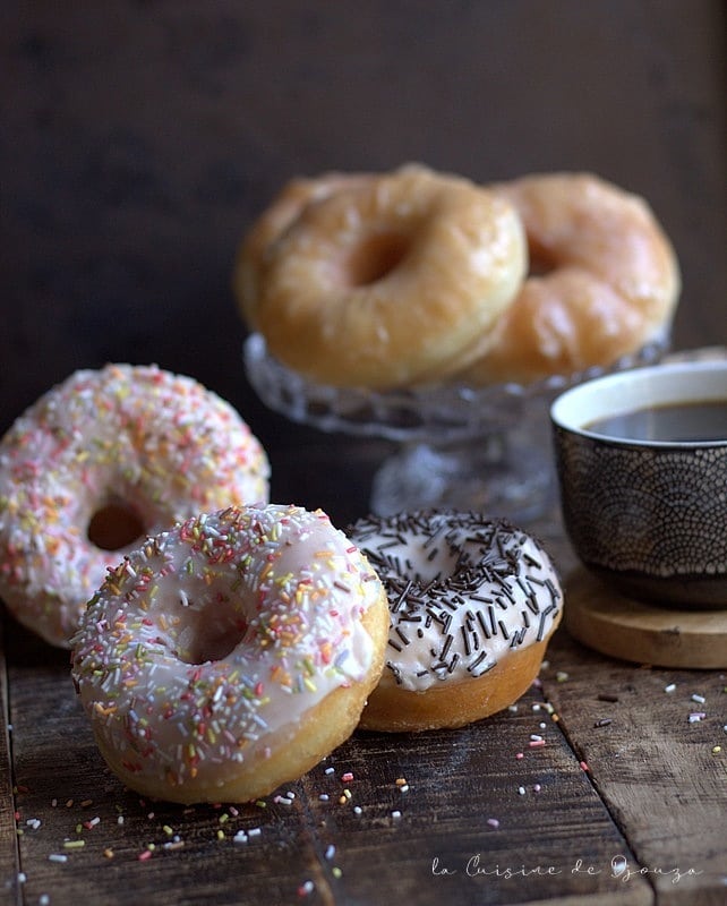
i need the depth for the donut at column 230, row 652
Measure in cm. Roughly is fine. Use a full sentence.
From the viewpoint of this photo, the donut at column 230, row 652 is 52 cm away.
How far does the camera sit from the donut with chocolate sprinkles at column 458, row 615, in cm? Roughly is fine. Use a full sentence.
The z-distance from the camera to the donut with chocolate sprinkles at column 458, row 615 is 53 cm.
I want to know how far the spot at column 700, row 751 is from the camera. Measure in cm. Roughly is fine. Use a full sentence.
The spot at column 700, row 751 sits 51 cm from the camera.
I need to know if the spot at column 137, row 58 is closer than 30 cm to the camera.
no
